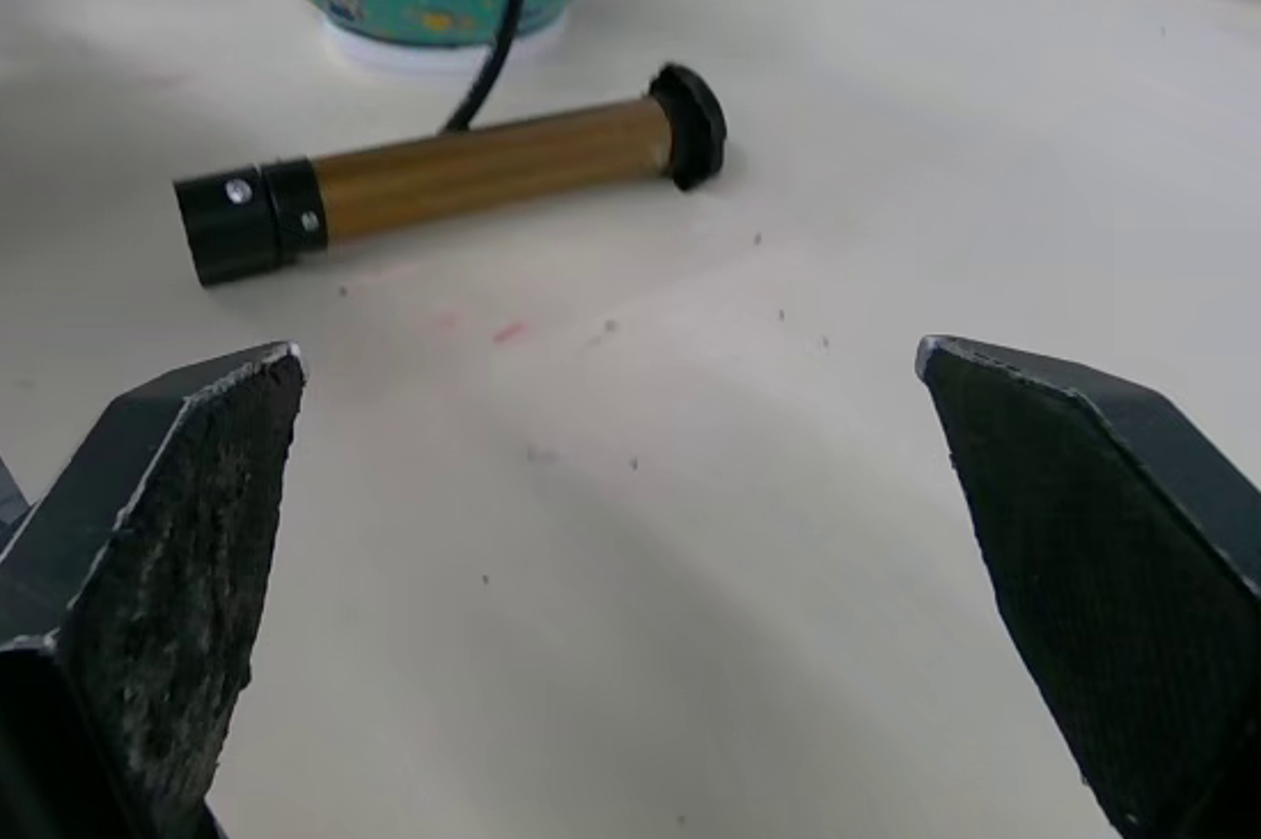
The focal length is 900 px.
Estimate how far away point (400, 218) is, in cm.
29.1
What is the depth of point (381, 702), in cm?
18.3
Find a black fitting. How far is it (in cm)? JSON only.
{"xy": [693, 111], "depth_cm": 31.6}
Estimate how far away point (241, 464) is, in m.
0.083
